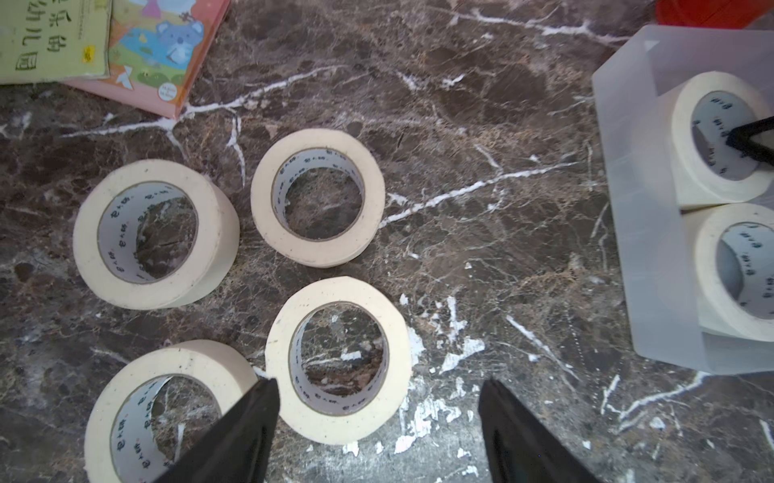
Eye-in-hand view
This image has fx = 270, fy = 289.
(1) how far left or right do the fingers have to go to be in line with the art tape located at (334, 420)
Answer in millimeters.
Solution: 34 millimetres left
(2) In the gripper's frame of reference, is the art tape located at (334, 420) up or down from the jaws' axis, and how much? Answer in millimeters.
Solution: 121 millimetres down
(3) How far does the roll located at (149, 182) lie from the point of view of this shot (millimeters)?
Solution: around 227 millimetres
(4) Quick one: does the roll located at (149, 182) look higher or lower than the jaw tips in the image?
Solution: higher
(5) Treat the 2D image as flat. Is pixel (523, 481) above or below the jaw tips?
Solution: below
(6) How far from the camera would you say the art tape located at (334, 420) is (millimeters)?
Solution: around 208 millimetres
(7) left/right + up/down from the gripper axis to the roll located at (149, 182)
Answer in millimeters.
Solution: 193 millimetres left, 26 millimetres up
